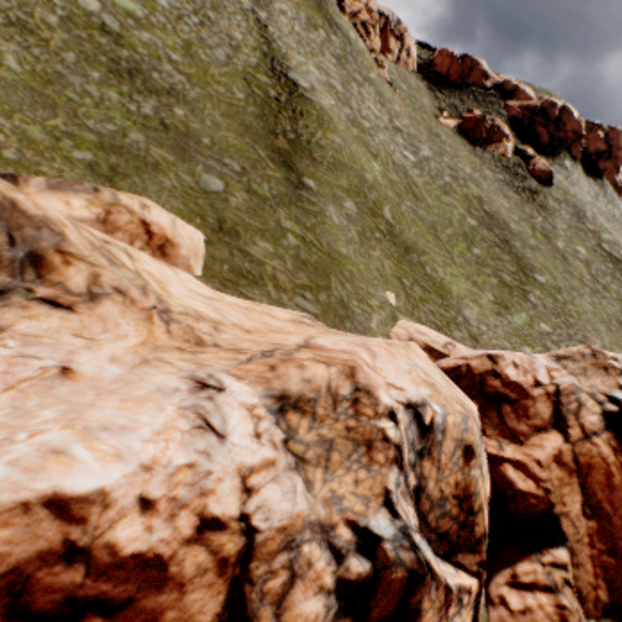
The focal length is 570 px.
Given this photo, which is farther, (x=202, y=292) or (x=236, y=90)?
(x=236, y=90)

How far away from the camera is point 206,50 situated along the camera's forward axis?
3776 cm

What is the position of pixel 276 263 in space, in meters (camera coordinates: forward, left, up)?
(26.85, 1.40, 2.12)

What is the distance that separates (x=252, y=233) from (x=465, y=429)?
15398 mm

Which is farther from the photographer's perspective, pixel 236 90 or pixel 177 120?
pixel 236 90

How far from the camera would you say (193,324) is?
17.5m

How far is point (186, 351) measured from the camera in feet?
52.7

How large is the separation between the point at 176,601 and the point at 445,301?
2572 cm

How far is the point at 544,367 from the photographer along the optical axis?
2371cm

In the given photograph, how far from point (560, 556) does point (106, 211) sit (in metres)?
20.0

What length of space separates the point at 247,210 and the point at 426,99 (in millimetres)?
43047

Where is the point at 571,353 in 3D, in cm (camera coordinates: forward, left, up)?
(2603, -1265, -202)

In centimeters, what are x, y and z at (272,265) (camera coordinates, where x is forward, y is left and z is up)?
(2665, 155, 202)

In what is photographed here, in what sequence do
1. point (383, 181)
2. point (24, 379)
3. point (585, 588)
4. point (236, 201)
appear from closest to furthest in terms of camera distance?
point (24, 379) < point (585, 588) < point (236, 201) < point (383, 181)

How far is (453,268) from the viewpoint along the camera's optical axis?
36.7m

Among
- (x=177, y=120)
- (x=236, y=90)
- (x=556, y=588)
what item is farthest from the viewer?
(x=236, y=90)

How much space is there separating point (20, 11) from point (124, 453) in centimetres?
2758

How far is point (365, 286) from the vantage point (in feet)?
96.6

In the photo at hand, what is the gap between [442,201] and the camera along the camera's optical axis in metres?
45.2

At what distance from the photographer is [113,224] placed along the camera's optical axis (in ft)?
68.7

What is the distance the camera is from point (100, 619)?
9409mm

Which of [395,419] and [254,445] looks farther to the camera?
[395,419]

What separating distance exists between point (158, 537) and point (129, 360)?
18.6 feet
